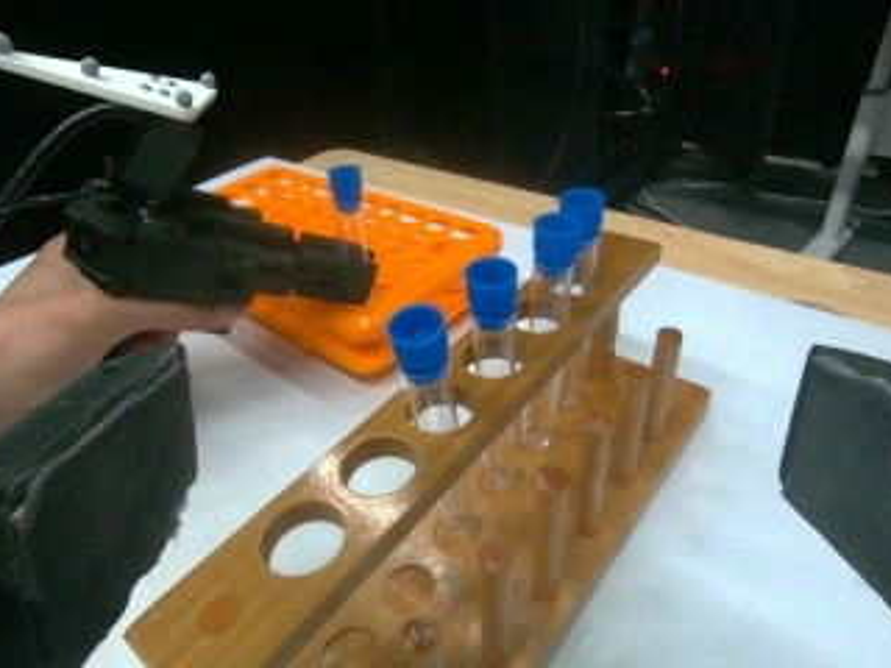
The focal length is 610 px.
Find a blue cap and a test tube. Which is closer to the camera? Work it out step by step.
Blue cap: at (488, 271), depth ≈ 18.9 cm
Test tube: at (555, 229), depth ≈ 21.0 cm
Comparison: 18.9 < 21.0
Closer to the camera: blue cap
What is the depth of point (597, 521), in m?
0.23
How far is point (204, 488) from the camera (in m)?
0.29
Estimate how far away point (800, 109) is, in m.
1.89
